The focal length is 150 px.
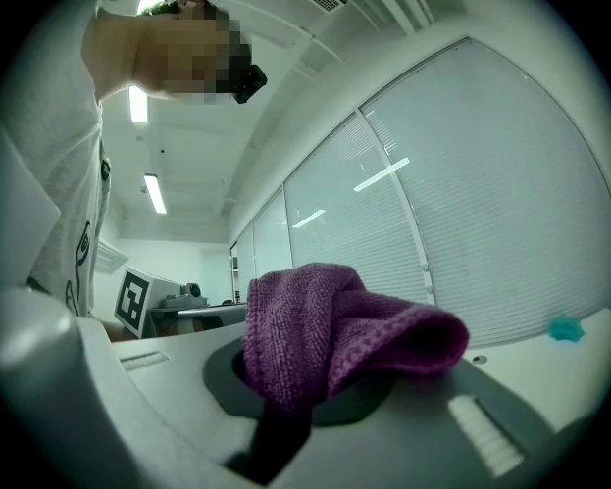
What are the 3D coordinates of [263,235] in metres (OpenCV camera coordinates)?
(-0.638, -0.133, 2.193)

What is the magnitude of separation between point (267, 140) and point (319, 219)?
6.298 ft

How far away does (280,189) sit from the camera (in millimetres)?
1763

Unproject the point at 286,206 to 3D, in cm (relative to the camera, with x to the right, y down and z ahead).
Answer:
(-21.4, -43.8, 165.7)

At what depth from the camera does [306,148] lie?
1347 millimetres

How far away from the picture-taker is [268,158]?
206.6cm

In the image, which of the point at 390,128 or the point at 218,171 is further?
the point at 218,171

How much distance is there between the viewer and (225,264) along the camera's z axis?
159.21 inches

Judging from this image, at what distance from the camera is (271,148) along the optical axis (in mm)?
2001

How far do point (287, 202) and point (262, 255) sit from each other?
3.259 ft

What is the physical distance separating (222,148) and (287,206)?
1.739 meters

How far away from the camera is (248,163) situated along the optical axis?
2540 mm

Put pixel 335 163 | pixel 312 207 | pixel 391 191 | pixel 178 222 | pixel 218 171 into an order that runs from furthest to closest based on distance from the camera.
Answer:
pixel 178 222, pixel 218 171, pixel 312 207, pixel 335 163, pixel 391 191

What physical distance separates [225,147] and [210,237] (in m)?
2.882

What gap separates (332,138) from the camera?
1.090 metres

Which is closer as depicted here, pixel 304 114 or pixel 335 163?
pixel 335 163

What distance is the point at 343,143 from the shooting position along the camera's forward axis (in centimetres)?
101.0

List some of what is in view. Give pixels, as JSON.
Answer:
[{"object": "bunched purple cloth", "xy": [337, 329]}]
